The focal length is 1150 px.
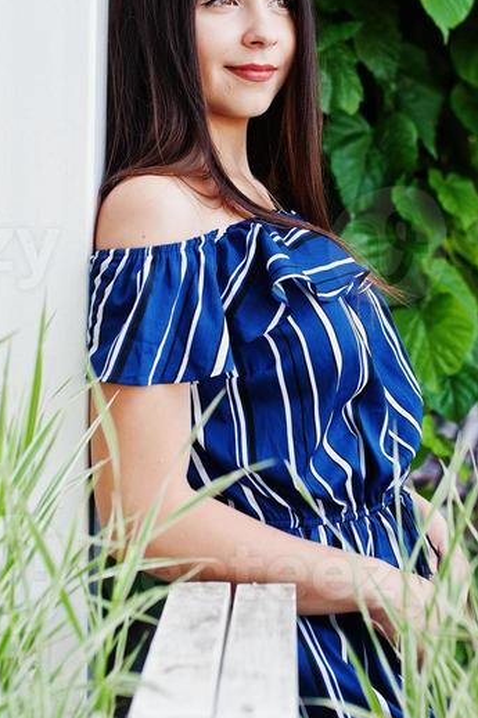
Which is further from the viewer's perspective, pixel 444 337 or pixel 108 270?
pixel 444 337

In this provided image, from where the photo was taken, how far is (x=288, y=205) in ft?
4.79

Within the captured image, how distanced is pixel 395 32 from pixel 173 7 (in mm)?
622

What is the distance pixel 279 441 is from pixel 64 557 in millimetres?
437

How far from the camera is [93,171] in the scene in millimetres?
1090

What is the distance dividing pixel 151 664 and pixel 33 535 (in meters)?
0.11

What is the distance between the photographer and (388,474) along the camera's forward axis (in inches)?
47.8

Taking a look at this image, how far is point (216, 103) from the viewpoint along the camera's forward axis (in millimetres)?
1253

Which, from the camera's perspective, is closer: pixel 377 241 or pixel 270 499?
pixel 270 499

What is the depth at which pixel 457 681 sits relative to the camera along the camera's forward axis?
851 mm

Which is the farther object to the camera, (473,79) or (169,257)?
(473,79)

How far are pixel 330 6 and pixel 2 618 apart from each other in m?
1.20

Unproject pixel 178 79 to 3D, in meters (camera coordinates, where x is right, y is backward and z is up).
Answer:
(-0.06, -1.21, 0.30)

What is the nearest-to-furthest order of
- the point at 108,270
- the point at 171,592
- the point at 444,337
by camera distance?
the point at 171,592
the point at 108,270
the point at 444,337

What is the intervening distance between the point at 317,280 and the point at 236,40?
0.29m

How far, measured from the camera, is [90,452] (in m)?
1.16

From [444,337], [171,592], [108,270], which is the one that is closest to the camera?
[171,592]

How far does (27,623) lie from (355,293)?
22.2 inches

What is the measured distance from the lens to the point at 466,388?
1.79 metres

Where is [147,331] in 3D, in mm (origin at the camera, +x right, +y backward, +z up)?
(-82, -1042, 25)

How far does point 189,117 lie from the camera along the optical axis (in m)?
1.21

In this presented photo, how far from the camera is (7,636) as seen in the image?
76 cm

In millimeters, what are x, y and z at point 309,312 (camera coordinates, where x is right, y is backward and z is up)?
(70, -1147, 46)
